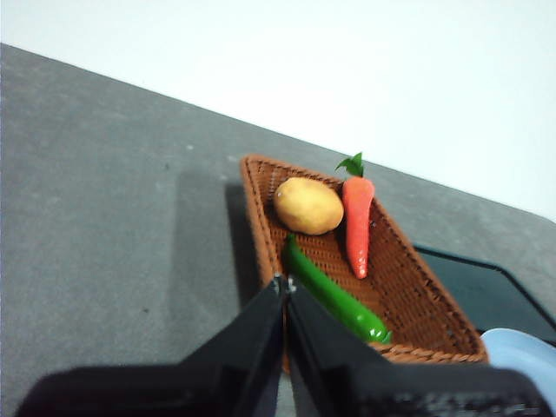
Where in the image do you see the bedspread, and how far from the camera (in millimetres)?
can't see any bedspread
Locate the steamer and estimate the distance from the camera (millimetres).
no steamer visible
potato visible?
yes
